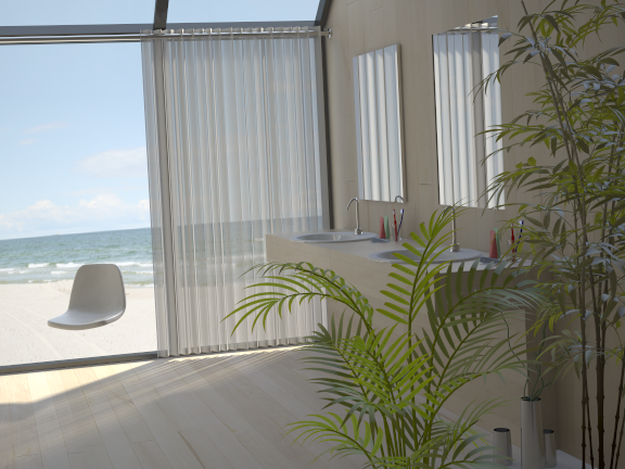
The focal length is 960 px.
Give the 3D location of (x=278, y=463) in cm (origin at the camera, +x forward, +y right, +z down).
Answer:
(404, -15, 95)

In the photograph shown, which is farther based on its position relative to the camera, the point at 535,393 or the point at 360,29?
the point at 360,29

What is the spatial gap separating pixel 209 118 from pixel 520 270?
3661 millimetres

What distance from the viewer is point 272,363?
19.5 feet

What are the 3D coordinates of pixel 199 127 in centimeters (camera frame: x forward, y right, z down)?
(605, -72, -68)

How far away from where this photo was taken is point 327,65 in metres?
6.41

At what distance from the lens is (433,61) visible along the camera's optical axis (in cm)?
494

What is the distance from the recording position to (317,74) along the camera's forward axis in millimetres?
6300

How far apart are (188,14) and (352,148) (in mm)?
10655

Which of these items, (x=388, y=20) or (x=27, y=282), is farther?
(x=27, y=282)

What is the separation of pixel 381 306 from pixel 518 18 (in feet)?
6.33

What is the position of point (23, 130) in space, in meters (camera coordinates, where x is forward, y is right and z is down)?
(15.59, -4.81, -1.72)

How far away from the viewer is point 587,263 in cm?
250

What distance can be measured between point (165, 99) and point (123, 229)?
10368 mm

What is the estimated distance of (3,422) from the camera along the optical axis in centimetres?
476

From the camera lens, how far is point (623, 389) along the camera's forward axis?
9.03 ft

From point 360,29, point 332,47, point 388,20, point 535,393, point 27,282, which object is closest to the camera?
point 535,393

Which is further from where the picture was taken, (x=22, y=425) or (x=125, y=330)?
(x=125, y=330)

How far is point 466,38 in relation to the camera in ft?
15.1

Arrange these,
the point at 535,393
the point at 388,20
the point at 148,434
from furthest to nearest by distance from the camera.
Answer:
the point at 388,20 > the point at 148,434 > the point at 535,393

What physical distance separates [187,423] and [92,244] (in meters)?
11.8

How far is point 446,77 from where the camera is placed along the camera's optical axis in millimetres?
4823

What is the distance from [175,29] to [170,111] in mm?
538
